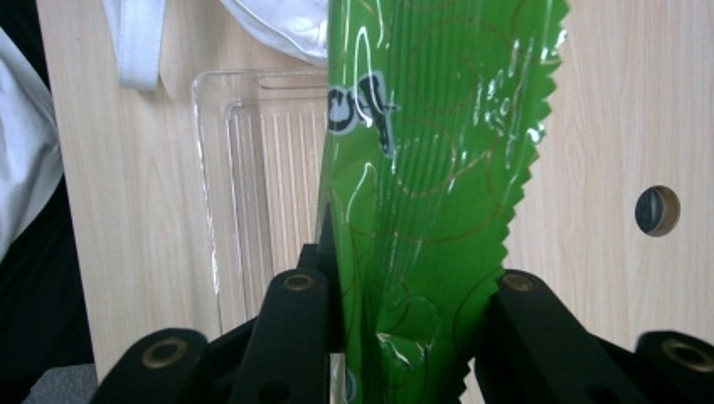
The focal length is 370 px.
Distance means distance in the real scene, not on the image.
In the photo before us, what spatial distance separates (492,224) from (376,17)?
4.0 centimetres

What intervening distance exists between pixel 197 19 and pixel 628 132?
0.393m

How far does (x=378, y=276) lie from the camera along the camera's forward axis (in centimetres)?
6.9

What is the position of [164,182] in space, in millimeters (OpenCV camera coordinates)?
(-154, -15, 292)

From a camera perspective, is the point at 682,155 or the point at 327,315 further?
the point at 682,155

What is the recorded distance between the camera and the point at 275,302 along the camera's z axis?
6.7 cm

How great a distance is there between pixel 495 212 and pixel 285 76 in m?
0.269

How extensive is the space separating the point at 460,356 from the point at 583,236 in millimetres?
330

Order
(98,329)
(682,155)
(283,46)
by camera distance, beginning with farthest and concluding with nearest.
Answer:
(682,155), (98,329), (283,46)

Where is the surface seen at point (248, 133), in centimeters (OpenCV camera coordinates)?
(-8.8, -5.5, 29.7)

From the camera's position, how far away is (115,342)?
29.5cm

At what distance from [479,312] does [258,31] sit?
232 millimetres

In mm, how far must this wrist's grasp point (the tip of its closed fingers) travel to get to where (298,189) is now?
201

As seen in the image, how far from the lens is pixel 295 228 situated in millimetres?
306

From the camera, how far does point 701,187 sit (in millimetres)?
355

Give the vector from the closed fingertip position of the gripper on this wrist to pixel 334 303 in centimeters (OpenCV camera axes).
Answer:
(-1.3, 1.5, -3.6)

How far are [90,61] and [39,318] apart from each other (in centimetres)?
26.6

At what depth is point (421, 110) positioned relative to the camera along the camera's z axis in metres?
0.061

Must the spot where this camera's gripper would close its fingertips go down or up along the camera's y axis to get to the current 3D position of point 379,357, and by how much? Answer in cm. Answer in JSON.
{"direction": "down", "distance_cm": 2.4}

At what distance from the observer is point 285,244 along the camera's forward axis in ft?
1.002

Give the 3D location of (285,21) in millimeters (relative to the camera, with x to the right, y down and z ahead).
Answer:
(-46, -117, 237)

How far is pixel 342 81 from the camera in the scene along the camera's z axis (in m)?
0.064

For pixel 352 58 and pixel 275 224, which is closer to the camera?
pixel 352 58

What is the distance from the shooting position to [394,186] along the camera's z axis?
0.212 feet

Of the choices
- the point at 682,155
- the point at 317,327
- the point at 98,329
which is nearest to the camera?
the point at 317,327

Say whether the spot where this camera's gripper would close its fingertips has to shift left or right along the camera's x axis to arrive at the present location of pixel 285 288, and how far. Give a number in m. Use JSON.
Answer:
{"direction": "left", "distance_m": 0.023}

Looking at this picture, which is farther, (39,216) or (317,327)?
(39,216)
